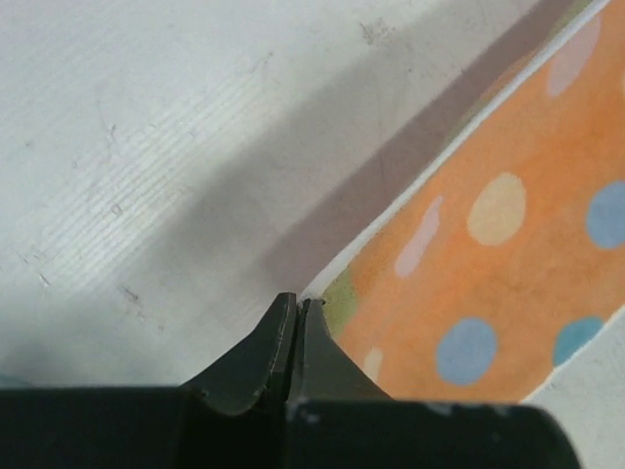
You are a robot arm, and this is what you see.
The camera is separated from the point at x=310, y=12 by 24.6 centimetres.
Of the point at x=624, y=295 and the point at x=282, y=9, the one nearer the lens is the point at x=282, y=9.
The point at x=611, y=144 has a depth from the camera of 28.3 centimetres.
Measured from the camera, the point at x=246, y=234 is 25.2 centimetres away.
The range from the camera to the point at x=1, y=240 is 22.6 centimetres.
Going straight from the point at x=611, y=144 to the point at x=624, y=295 covers 10.3 centimetres.
In camera coordinates, the point at x=571, y=283 has a depth of 29.3 centimetres.
